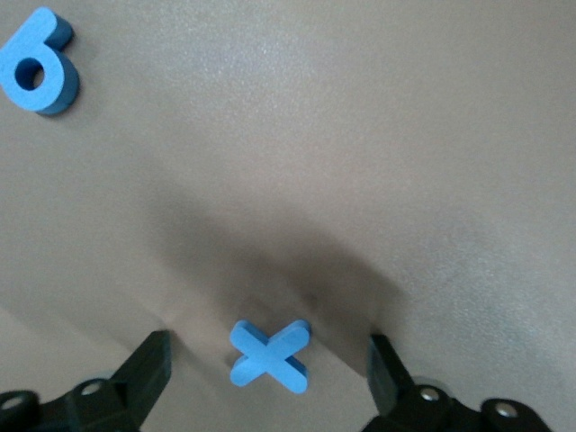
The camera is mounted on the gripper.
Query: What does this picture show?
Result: Two blue pieces, one shaped like a 6 and one like an X, lie on a plain greyish-beige surface, with the black fingers of a gripper at the bottom edge.
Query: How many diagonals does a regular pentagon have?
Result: A regular pentagon has five diagonals.
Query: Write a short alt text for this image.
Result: A black gripper's open fingers on either side of a blue X-shaped piece, with a blue number 6 in the top left corner.
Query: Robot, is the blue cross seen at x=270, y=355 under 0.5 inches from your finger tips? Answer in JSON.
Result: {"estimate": false}
